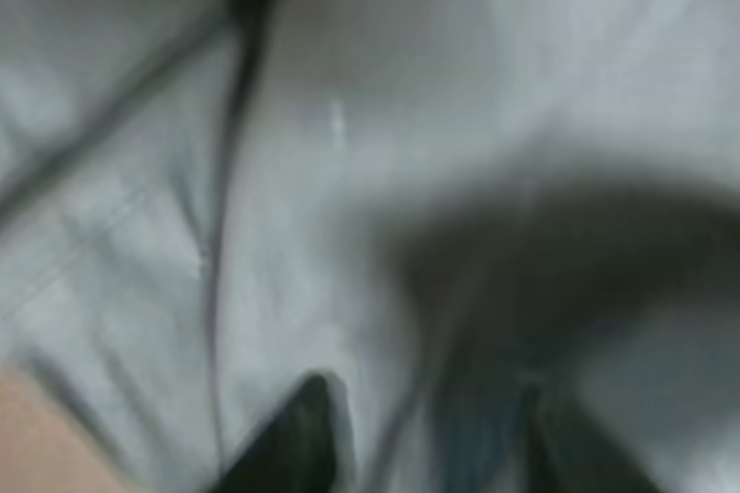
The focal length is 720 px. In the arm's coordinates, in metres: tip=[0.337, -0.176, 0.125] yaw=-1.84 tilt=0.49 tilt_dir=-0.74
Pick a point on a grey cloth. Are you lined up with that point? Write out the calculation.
Grey cloth: pixel (670, 149)
Where the gripper would land: (337, 265)
Offset right in the image ≈ 0.108 m
Offset up in the image ≈ 0.033 m
Image right, in the arm's axes = (cos(yaw), sin(yaw)) = (cos(-1.84), sin(-1.84)) = (-0.266, -0.964)
Image up, in the arm's axes = (-sin(yaw), cos(yaw)) = (0.964, -0.266)
Move = offset right × image right + offset up × image up = 0.108 × (-0.266, -0.964) + 0.033 × (0.964, -0.266) = (0.003, -0.113) m
Goal = tip + move = (0.337, -0.176) + (0.003, -0.113) = (0.340, -0.289) m
Distance to move = √(0.003² + (-0.113)²) = 0.113 m
Lined up (within 0.02 m)? 0.113 ≥ 0.02, so no
